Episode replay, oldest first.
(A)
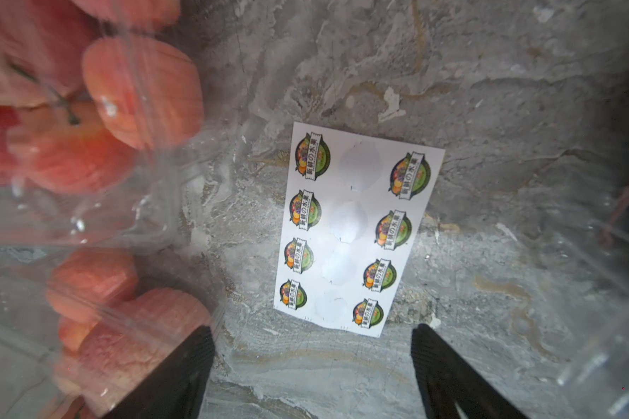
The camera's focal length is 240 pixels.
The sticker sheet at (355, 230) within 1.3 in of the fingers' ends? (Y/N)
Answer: N
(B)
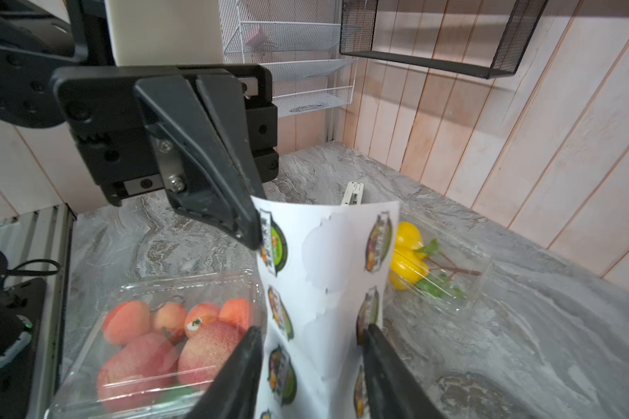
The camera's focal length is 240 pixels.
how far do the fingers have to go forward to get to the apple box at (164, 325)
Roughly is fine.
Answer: 5 in
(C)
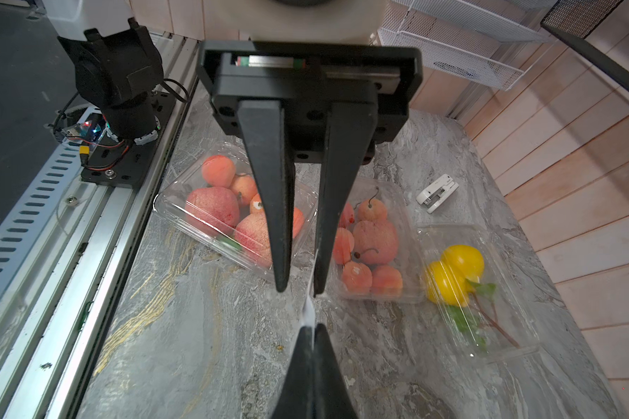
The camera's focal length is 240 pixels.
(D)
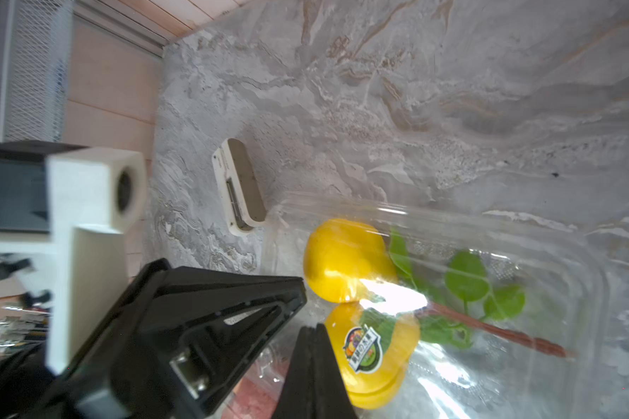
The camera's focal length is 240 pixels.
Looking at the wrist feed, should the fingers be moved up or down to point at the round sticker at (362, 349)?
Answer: Down
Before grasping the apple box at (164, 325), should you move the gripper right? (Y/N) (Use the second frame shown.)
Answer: N
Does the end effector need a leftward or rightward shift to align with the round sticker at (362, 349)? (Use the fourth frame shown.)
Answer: Right
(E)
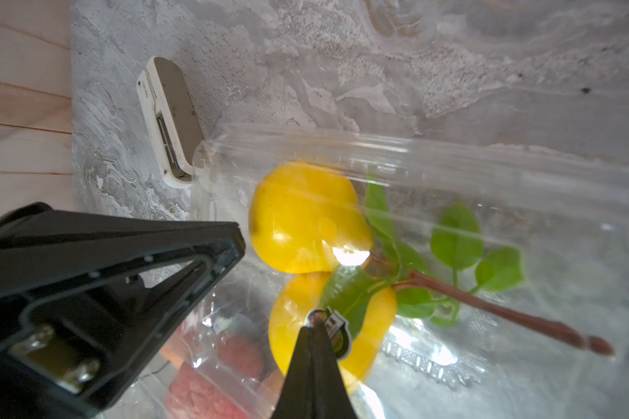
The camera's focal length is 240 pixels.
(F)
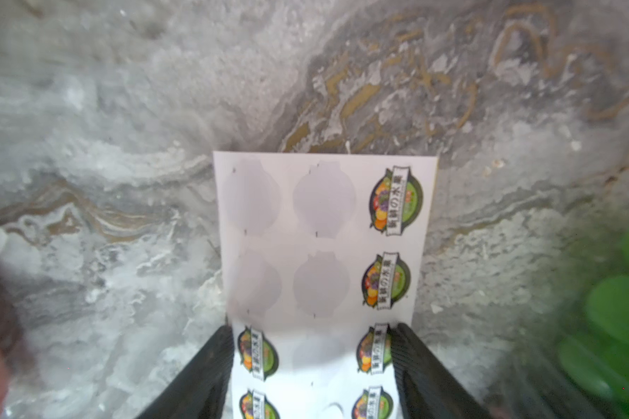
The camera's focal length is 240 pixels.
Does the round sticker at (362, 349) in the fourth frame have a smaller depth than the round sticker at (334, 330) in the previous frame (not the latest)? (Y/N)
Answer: N
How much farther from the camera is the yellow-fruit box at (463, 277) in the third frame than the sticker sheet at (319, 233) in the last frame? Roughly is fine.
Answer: 10 in
